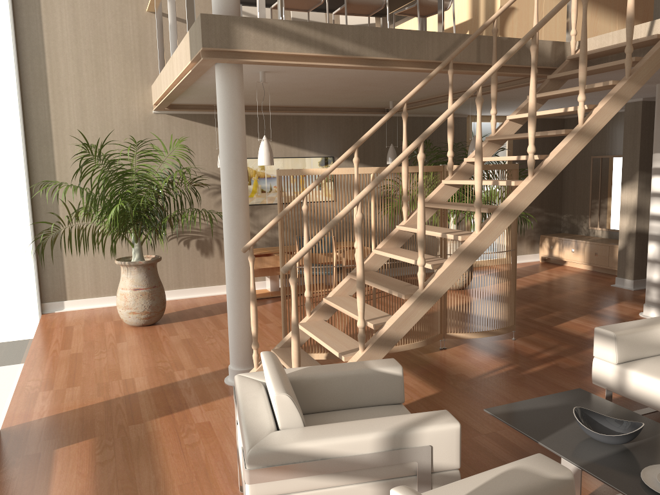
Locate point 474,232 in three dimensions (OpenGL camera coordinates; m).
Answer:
(0.94, 0.10, -3.70)

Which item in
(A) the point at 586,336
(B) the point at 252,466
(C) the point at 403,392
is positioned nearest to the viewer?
(B) the point at 252,466

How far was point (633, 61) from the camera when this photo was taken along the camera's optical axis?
410 cm

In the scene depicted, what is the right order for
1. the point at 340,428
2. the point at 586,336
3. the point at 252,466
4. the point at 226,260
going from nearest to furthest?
the point at 252,466 → the point at 340,428 → the point at 226,260 → the point at 586,336

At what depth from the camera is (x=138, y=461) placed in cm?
328

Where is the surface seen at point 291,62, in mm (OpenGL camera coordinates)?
(-283, 1343, -4142)

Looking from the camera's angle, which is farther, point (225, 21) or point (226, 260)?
point (226, 260)

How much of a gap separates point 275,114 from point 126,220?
2691mm

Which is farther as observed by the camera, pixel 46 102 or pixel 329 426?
pixel 46 102

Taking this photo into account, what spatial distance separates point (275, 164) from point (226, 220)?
361 cm

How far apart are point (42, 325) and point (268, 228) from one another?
145 inches

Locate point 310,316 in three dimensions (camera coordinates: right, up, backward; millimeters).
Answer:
(-148, -520, -4290)

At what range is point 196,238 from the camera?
748cm

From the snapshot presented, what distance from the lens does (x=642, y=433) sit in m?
2.83

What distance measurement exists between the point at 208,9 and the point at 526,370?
18.7 feet

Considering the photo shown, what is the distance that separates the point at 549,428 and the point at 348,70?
3.34m

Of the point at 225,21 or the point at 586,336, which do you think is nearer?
the point at 225,21

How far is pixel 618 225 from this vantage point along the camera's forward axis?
8.74 metres

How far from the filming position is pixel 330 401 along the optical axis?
2974 mm

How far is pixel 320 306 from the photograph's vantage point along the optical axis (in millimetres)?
4324

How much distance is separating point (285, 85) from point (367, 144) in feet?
8.85

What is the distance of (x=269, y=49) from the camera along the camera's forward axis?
4.07 metres

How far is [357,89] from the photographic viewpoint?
6.21m
